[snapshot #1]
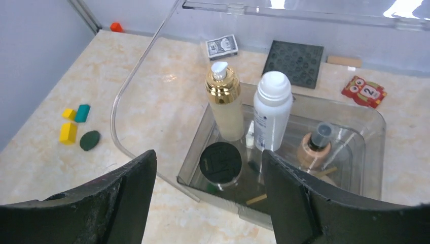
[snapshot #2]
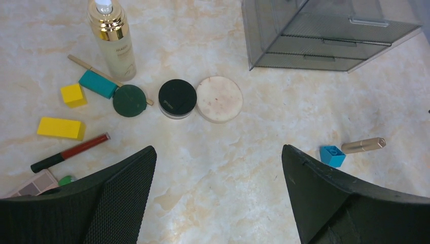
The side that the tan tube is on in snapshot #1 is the right.
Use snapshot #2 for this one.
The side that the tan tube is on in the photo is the right.
